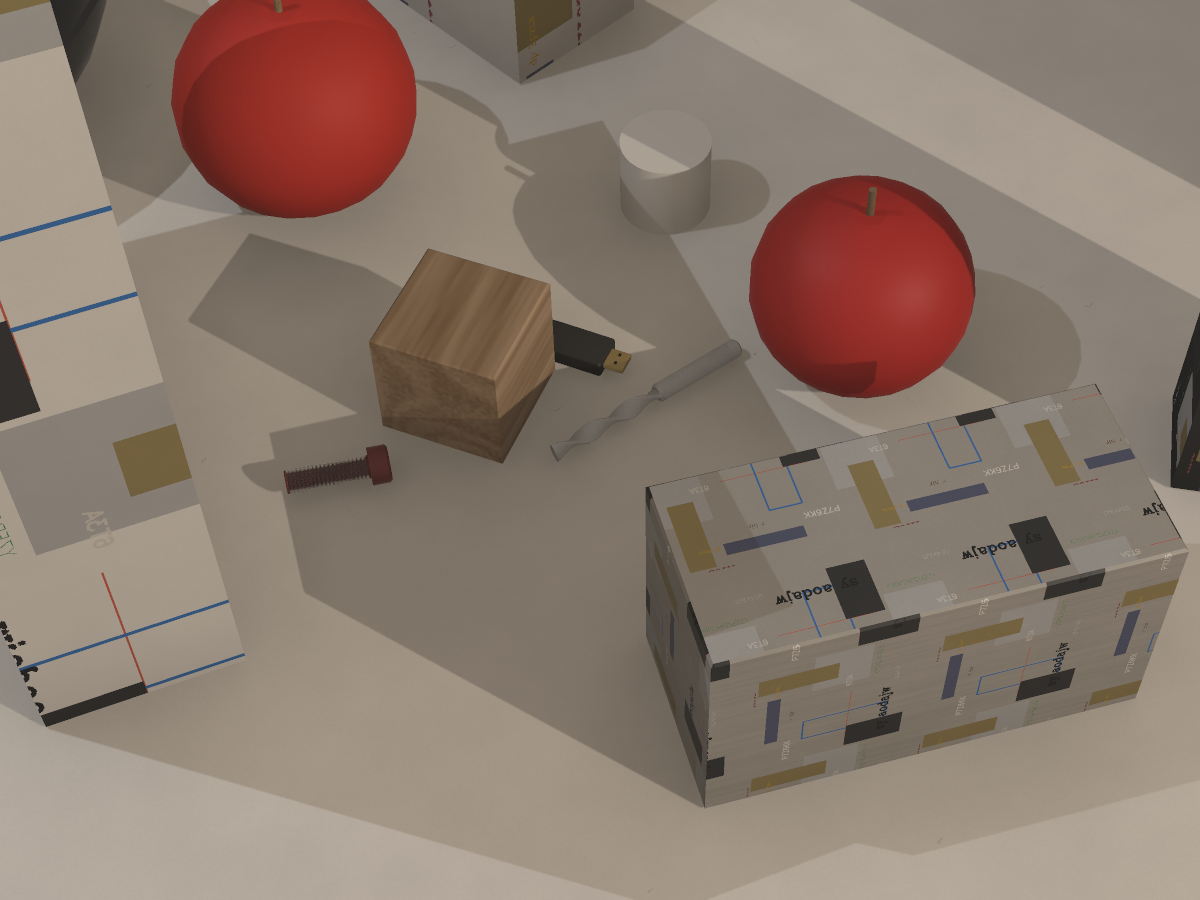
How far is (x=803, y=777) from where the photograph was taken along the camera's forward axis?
1.868 ft

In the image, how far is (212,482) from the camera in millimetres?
644

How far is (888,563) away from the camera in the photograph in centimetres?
52.7

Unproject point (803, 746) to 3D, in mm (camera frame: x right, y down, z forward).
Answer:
(56, 82, 555)

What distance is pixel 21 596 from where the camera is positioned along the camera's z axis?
0.540m

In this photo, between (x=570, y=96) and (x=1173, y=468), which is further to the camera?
(x=570, y=96)

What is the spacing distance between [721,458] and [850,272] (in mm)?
76

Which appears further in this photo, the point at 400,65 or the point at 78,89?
the point at 78,89

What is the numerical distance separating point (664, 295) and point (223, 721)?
0.213m

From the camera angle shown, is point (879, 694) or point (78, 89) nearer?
point (879, 694)

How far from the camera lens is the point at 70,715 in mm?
589

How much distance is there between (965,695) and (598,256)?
0.732 ft

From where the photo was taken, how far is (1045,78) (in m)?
0.754

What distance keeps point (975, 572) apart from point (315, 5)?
30.2 centimetres

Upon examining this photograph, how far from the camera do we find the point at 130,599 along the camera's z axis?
22.01 inches

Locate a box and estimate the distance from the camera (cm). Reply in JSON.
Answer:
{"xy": [905, 591], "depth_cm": 52.1}

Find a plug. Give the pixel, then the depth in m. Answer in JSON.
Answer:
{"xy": [587, 350], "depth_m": 0.667}

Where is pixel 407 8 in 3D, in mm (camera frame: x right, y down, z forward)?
(-75, -173, 786)

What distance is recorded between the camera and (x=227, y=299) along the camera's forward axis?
0.693 meters
